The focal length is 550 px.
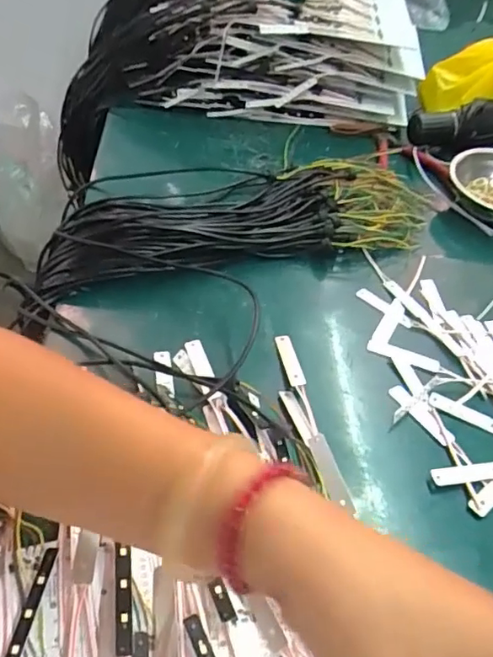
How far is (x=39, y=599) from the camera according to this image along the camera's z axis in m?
0.298

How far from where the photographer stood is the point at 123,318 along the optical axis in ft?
1.576

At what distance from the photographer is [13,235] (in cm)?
153.8

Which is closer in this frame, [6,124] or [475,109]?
[475,109]

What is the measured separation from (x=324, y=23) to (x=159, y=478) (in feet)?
2.062

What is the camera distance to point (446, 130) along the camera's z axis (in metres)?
0.674

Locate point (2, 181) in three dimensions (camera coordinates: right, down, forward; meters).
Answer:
(-0.627, -0.379, 1.462)

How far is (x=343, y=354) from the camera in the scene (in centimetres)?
46.0

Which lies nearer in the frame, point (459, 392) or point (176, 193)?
point (459, 392)

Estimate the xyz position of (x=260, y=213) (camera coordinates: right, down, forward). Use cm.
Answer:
(1.5, -11.4, 55.1)

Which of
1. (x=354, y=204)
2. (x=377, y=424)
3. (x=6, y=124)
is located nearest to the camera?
(x=377, y=424)

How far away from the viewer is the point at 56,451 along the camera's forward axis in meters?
0.247

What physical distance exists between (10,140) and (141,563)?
47.08 inches

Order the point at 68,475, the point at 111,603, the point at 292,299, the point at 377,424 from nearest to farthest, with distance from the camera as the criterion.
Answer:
the point at 68,475, the point at 111,603, the point at 377,424, the point at 292,299

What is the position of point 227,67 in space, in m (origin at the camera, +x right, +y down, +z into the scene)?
(-0.024, -0.328, 0.702)

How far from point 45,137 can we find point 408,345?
1067 millimetres

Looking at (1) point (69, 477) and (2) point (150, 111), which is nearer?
(1) point (69, 477)

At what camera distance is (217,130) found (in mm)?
699

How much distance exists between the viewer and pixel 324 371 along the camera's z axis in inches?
17.76

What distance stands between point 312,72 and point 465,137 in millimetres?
207

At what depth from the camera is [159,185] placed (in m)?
0.569

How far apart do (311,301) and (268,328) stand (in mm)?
63

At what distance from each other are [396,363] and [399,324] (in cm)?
4.5
